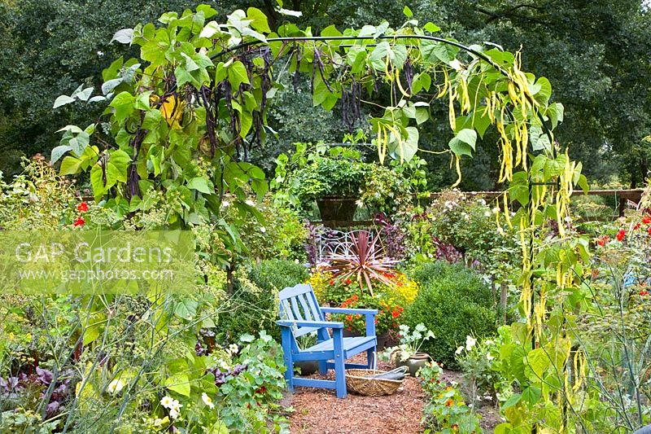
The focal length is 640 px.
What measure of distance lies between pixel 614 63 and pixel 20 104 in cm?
1236

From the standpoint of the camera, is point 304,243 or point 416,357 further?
point 304,243

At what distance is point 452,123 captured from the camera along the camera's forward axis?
2180mm

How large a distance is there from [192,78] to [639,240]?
209 centimetres

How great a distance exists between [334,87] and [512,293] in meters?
3.97

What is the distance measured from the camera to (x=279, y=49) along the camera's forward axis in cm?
260

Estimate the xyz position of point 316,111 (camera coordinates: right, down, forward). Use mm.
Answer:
(-165, -1855, 11359)

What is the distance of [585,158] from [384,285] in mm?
11733

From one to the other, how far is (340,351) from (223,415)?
1387mm

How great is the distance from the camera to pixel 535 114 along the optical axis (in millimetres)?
2293

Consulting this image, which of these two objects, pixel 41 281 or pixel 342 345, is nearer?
pixel 41 281

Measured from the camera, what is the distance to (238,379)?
3549 mm

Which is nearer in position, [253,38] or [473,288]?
[253,38]

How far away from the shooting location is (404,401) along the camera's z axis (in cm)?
443

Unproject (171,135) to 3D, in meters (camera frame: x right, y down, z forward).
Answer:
(-0.58, -0.31, 2.42)

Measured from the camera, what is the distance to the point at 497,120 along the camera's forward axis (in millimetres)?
2281

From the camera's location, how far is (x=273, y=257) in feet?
23.6

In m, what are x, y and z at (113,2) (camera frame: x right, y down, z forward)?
(-3.94, -3.98, 11.95)

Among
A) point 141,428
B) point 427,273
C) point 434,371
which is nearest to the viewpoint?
point 141,428

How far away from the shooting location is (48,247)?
92.0 inches

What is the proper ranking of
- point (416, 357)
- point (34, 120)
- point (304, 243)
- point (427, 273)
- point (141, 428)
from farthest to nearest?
point (34, 120), point (304, 243), point (427, 273), point (416, 357), point (141, 428)

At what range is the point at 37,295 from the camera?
7.54 ft

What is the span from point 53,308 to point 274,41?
1.35 meters
